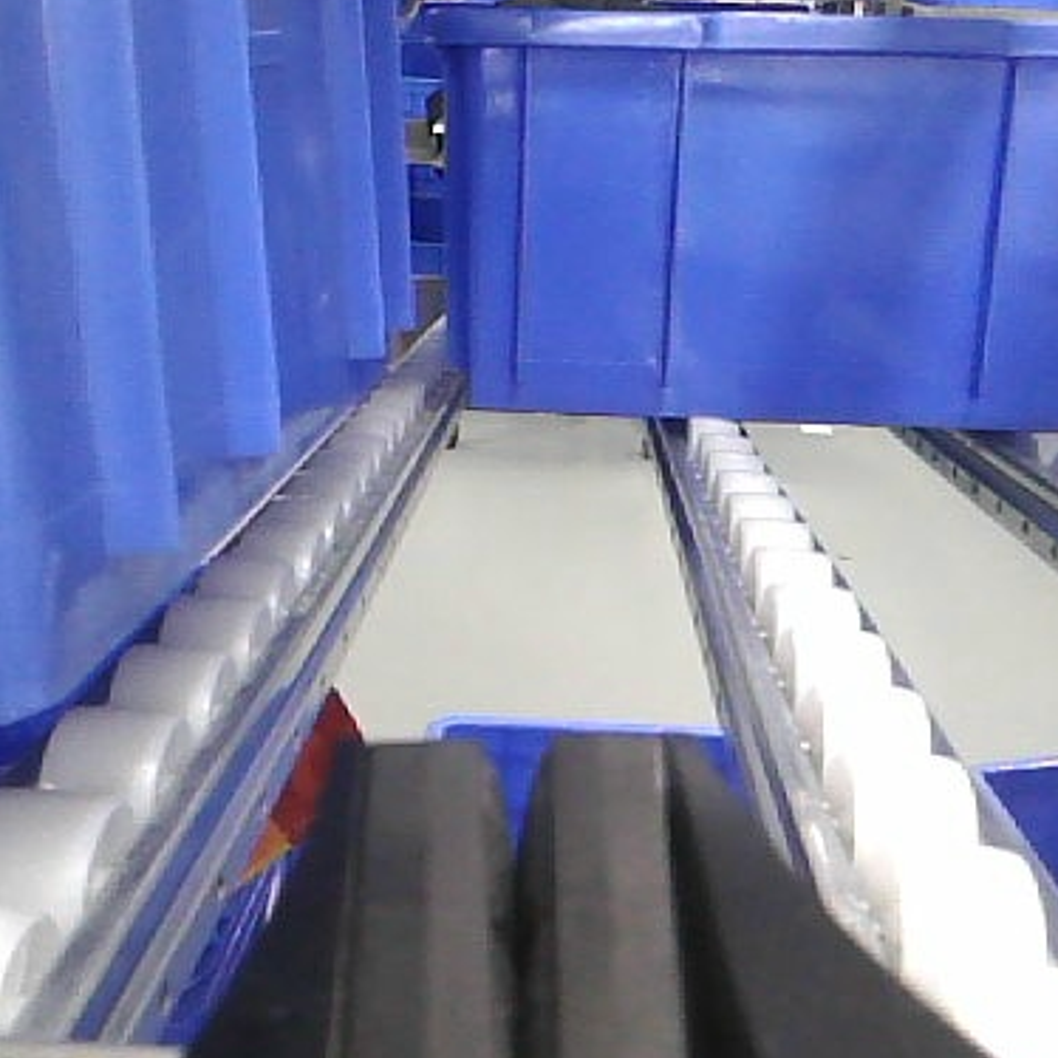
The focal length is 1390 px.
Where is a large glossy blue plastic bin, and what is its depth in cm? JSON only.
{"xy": [799, 216], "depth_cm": 60.6}
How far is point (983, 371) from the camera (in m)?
0.63
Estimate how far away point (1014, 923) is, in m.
0.25
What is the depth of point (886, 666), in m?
0.35
